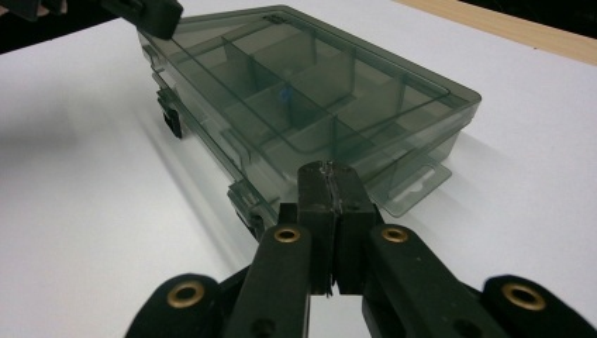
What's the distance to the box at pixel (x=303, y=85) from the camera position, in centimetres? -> The depth is 21.6 centimetres.
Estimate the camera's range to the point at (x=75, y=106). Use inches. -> Looks like 11.1 inches.
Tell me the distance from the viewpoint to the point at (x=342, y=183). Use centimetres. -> Roughly 8.9 centimetres from the viewpoint.
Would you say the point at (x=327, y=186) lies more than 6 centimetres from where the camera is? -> Yes.
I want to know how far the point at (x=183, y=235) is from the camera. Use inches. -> 7.1 inches, roughly.
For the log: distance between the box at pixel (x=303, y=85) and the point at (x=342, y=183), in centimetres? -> Approximately 14.2 centimetres.
